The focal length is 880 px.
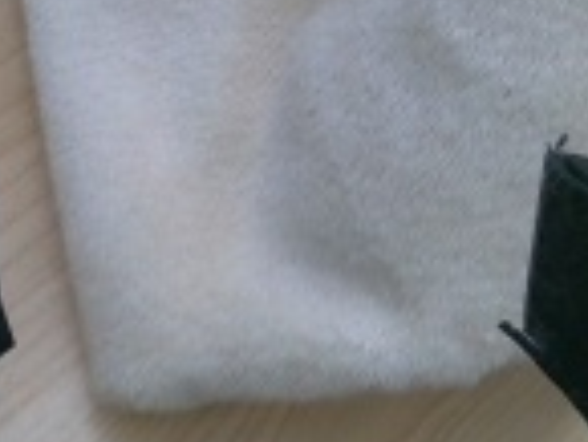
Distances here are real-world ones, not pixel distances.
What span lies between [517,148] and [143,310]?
9.0 centimetres

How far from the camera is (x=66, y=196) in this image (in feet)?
0.698

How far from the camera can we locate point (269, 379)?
0.197m

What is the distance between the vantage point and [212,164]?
21.9 centimetres

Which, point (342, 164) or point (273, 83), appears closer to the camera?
point (342, 164)

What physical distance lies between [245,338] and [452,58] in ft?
0.250

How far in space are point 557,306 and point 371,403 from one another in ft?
0.389

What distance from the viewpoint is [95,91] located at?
0.221m

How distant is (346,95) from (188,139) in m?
0.042

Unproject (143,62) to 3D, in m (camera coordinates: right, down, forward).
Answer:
(-0.040, -0.042, 0.227)

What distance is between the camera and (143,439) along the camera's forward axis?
0.200 meters

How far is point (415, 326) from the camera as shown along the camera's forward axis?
198 millimetres

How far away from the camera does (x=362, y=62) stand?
206 millimetres

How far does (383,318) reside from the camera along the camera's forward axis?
199mm

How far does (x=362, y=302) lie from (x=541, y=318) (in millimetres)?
95

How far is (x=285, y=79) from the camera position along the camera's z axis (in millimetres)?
221

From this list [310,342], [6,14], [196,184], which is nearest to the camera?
[310,342]

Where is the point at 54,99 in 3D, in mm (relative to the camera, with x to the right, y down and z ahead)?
(-62, -31, 220)

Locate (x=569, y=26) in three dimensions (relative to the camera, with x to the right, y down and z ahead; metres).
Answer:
(0.058, -0.042, 0.194)

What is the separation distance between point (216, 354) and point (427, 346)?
4.5 cm

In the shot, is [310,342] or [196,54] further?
[196,54]

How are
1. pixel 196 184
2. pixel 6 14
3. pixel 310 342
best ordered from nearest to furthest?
pixel 310 342 → pixel 196 184 → pixel 6 14

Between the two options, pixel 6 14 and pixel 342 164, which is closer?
pixel 342 164
